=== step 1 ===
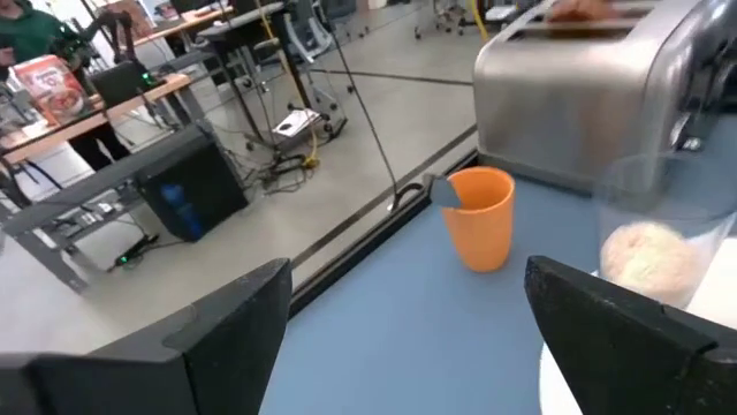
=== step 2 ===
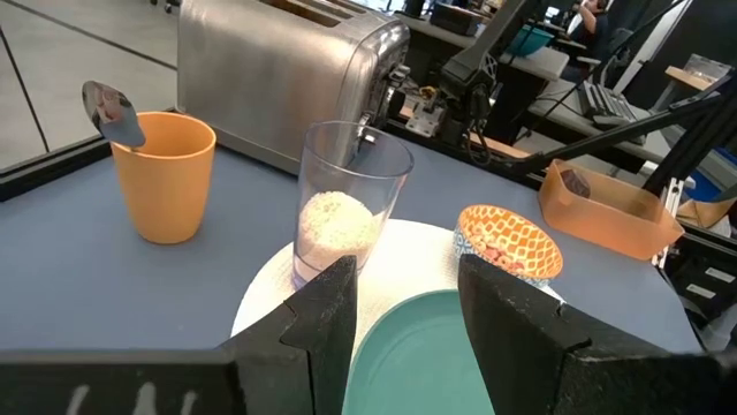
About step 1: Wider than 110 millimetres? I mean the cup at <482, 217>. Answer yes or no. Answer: no
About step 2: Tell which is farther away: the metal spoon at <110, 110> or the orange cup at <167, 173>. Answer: the orange cup
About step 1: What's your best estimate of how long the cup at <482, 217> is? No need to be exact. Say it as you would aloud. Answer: one hundred nineteen millimetres
